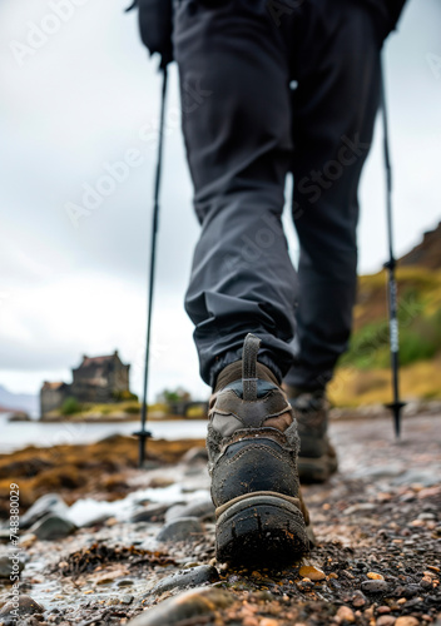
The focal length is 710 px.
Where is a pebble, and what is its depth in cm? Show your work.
Pixel: (187, 579)
Edge pixels: (152, 590), (217, 571)
Size in the image = √((217 − 152)² + (590 − 571)²) = 68 px
Actual size ≈ 6.1 cm
Depth = focal length × actual size ÷ size in the image = 710 × 6.1 ÷ 68 = 63.7 cm
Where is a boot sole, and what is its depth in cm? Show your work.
Pixel: (261, 530)
Edge pixels: (216, 533), (305, 527)
Size in the image = √((305 − 216)² + (533 − 527)²) = 89 px
Actual size ≈ 8.0 cm
Depth = focal length × actual size ÷ size in the image = 710 × 8.0 ÷ 89 = 63.8 cm
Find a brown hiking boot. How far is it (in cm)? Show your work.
Pixel: (254, 467)
Edge pixels: (247, 337), (264, 562)
Size in the image = √((264 − 247)² + (562 − 337)²) = 226 px
Actual size ≈ 21.1 cm
Depth = focal length × actual size ÷ size in the image = 710 × 21.1 ÷ 226 = 66.3 cm
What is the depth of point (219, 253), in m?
0.796
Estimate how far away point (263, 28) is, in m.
0.875
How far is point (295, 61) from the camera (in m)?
0.968
